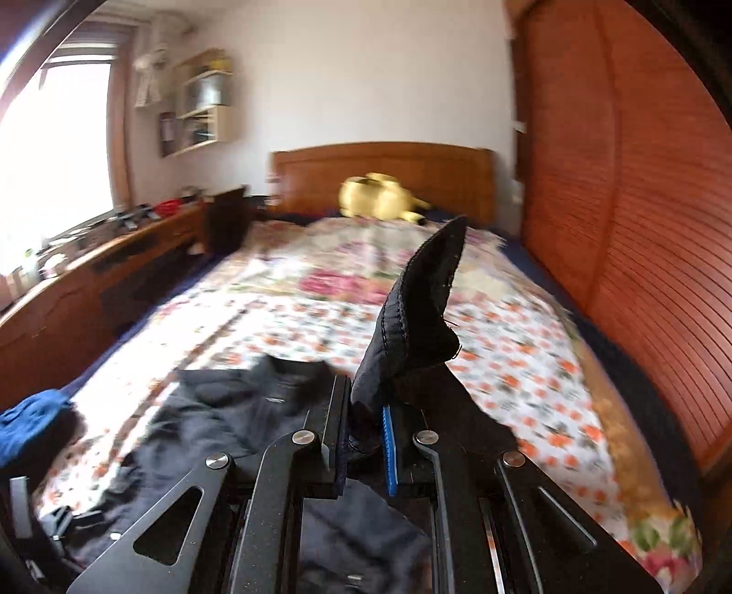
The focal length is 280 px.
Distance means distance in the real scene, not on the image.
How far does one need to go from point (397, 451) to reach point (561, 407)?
420 mm

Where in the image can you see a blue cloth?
(28, 425)

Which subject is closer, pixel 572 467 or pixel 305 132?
pixel 572 467

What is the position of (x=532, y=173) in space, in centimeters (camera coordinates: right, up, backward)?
(84.8, 69.3, -112.8)

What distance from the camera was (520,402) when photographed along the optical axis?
37.3cm

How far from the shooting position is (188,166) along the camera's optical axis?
65.89 inches

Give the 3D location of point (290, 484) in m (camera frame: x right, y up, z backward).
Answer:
(-0.018, -0.041, -0.055)

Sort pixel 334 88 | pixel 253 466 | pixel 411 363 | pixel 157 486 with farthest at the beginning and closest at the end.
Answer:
1. pixel 334 88
2. pixel 157 486
3. pixel 411 363
4. pixel 253 466

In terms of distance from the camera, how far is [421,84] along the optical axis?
1.33m

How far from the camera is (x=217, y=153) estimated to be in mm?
1630

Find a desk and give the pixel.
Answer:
(92,283)

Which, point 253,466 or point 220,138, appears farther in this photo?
point 220,138

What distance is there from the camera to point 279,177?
1609mm

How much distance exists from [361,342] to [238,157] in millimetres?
1822

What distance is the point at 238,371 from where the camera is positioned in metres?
0.43

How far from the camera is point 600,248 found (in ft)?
2.19

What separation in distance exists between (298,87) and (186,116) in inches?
31.66

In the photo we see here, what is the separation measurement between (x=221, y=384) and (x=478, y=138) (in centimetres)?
185.8

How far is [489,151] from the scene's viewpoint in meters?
1.43
